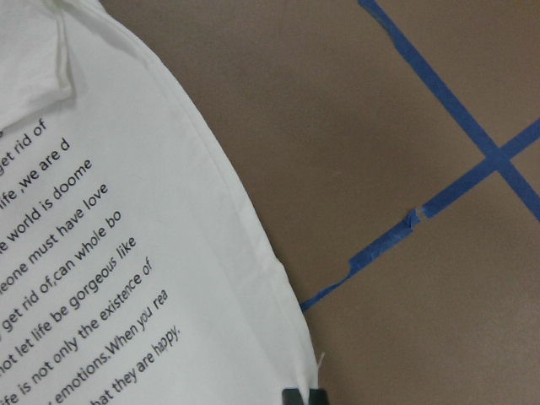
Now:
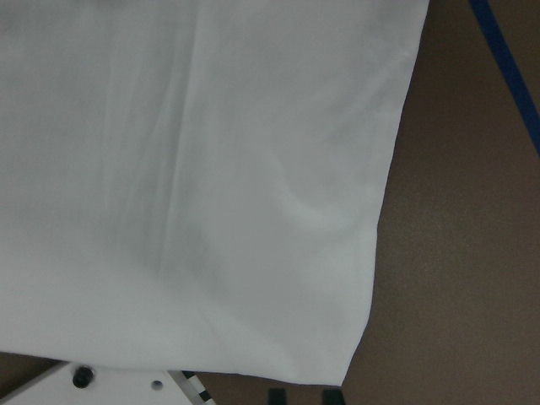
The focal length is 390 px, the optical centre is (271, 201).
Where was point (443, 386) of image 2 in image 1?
out of view
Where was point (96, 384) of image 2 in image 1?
out of view
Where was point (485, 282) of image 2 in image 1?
out of view
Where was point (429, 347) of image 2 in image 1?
out of view
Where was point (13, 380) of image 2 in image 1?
out of view
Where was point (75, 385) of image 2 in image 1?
out of view
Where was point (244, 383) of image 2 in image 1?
out of view
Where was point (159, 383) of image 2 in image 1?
out of view
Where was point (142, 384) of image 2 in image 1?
out of view
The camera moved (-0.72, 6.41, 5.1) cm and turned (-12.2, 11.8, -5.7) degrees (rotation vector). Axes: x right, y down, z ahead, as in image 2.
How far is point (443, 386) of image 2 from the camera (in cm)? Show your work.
Same point in image 1: out of view, so can't triangulate
Estimated depth ≈ 26.1 cm
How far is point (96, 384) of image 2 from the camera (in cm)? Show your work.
Same point in image 1: out of view, so can't triangulate
Estimated depth ≈ 24.0 cm
